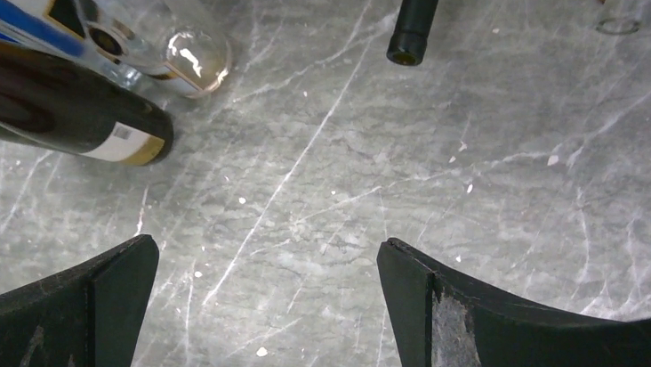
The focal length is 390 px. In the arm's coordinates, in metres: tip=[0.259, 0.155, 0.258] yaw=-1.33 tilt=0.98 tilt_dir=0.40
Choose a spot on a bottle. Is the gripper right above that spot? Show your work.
Bottle: at (21, 86)
Spot straight below the gripper: (335, 238)
Offset right in the picture ≈ -0.197 m
Offset up in the picture ≈ 0.107 m
Picture right, in the arm's axes = (cos(yaw), sin(yaw)) = (cos(-1.33), sin(-1.33)) = (0.238, -0.971)
Picture up, in the arm's axes = (-sin(yaw), cos(yaw)) = (0.971, 0.238)
Move = offset right × picture right + offset up × picture up = -0.197 × (0.238, -0.971) + 0.107 × (0.971, 0.238) = (0.057, 0.217) m
Goal = tip + move = (0.259, 0.155) + (0.057, 0.217) = (0.316, 0.372) m
Distance to move = √(0.057² + 0.217²) = 0.224 m
Lined up (within 0.02 m)? 0.224 ≥ 0.02, so no
